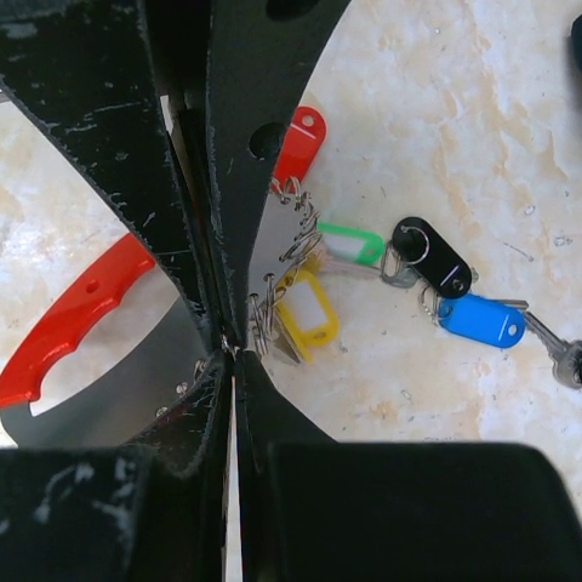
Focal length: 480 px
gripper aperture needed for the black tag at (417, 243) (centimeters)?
2.0 centimeters
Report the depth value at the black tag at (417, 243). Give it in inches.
9.2 inches
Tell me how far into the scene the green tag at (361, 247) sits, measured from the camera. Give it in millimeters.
229 millimeters
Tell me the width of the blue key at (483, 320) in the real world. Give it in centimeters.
2.2 centimeters
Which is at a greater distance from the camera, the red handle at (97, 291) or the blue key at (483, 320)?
The blue key
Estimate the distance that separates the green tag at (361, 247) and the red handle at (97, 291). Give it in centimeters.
12.3 centimeters
